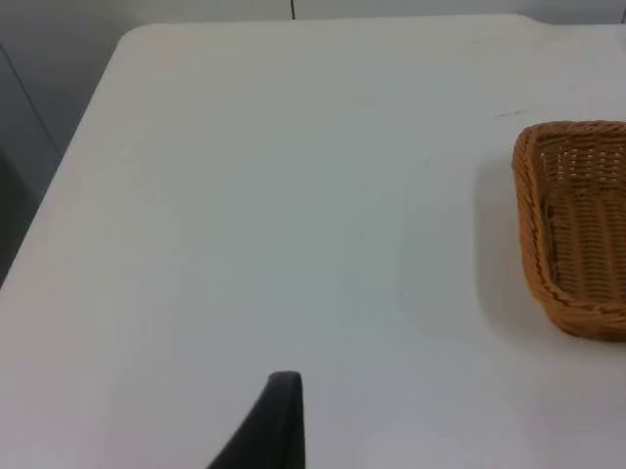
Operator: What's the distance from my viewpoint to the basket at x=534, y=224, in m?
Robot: Roughly 0.455m from the viewpoint.
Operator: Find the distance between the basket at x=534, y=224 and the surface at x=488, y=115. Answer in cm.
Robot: Looks like 21.0cm.
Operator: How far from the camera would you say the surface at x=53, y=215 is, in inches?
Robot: Roughly 22.6in.
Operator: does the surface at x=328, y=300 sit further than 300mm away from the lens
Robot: Yes.
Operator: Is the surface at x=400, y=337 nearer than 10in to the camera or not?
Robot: No.
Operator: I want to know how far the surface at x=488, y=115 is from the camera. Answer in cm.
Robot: The depth is 62.7cm.
